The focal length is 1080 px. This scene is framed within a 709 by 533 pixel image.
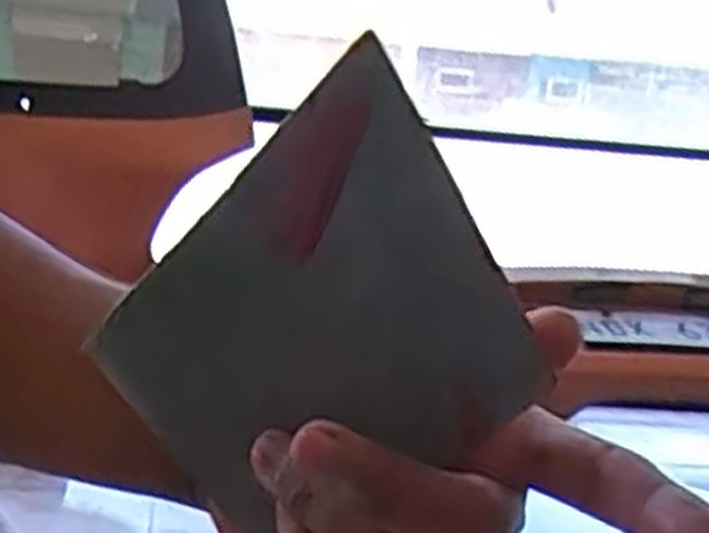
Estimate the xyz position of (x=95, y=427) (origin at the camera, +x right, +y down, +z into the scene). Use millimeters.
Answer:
(-92, 57, 377)

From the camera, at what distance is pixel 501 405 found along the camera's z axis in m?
0.28

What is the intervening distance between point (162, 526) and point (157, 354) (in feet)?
4.29

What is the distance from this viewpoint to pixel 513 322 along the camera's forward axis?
0.27 meters

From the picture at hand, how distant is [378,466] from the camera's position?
0.26 metres

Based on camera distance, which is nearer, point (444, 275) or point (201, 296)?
point (444, 275)

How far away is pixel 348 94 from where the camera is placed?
0.28 meters

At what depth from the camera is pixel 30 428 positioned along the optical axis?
383 mm

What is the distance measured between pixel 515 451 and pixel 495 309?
0.147 ft

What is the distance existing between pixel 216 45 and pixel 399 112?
2184mm

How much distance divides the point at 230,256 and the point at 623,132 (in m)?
2.57

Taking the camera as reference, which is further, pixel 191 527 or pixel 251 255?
pixel 191 527

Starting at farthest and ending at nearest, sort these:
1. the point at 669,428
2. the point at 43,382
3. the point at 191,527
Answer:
the point at 669,428, the point at 191,527, the point at 43,382

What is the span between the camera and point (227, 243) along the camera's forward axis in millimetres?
309

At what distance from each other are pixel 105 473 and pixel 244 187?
138mm

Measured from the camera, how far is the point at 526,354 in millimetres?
270

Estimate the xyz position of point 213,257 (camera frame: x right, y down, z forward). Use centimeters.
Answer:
(-4.1, -0.3, 31.3)

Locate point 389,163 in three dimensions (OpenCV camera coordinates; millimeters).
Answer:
(9, -26, 278)

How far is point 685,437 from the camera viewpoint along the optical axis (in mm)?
2560

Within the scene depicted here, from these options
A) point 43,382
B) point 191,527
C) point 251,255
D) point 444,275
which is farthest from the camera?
point 191,527

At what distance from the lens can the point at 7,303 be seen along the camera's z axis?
0.38 metres

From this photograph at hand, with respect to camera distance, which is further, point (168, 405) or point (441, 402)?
point (168, 405)

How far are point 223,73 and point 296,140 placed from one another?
7.135 ft
